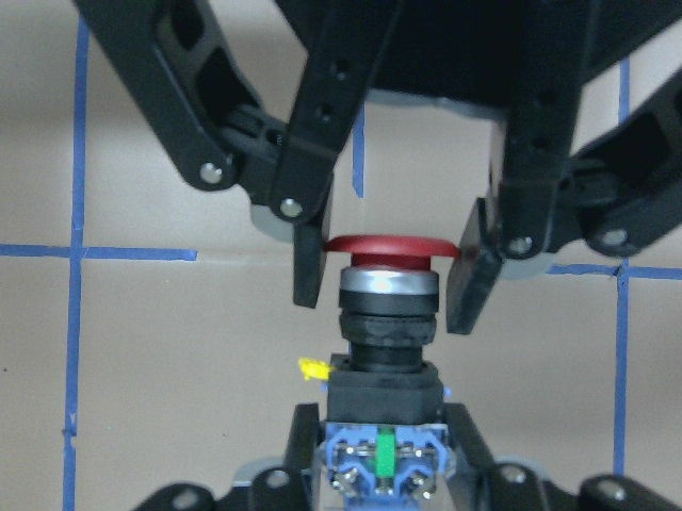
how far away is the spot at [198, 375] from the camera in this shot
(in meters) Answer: 0.419
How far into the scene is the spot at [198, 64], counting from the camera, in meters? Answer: 0.111
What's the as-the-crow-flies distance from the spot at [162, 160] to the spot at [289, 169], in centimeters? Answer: 34.8
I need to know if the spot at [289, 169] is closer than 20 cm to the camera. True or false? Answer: True.
